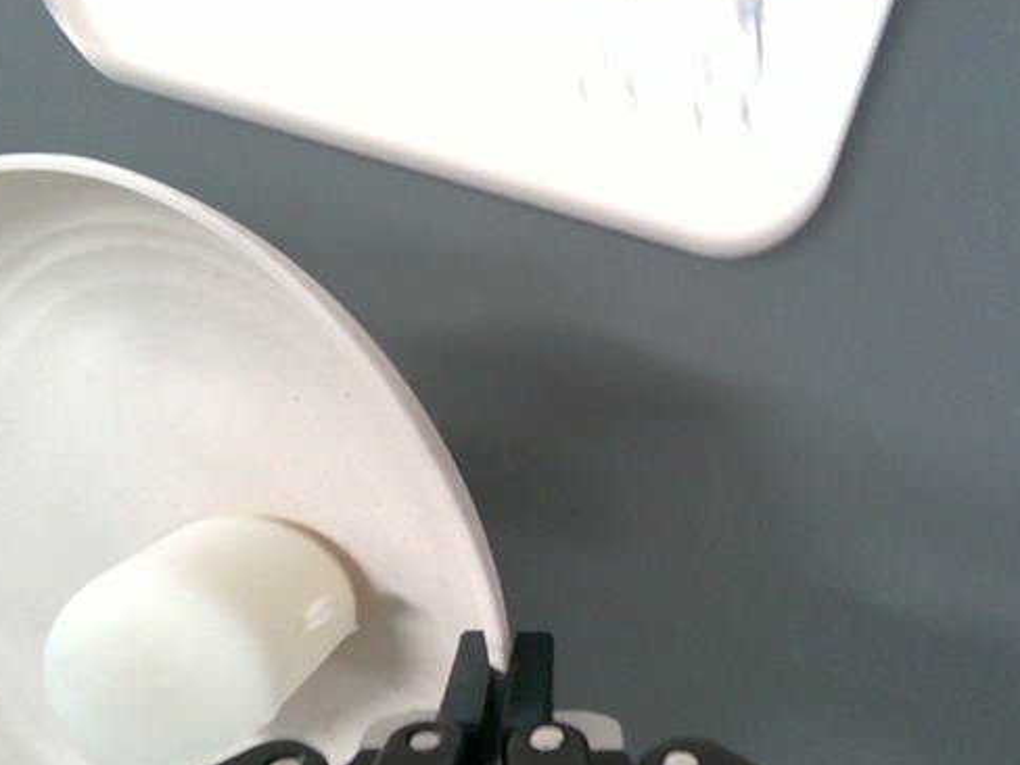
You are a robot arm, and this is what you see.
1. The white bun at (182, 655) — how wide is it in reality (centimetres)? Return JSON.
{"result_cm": 4.4}
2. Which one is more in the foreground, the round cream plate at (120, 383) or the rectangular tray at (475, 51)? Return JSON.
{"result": "round cream plate"}
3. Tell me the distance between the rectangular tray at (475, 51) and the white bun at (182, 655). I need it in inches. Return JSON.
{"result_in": 8.6}
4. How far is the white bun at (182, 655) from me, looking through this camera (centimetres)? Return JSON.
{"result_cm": 16.0}
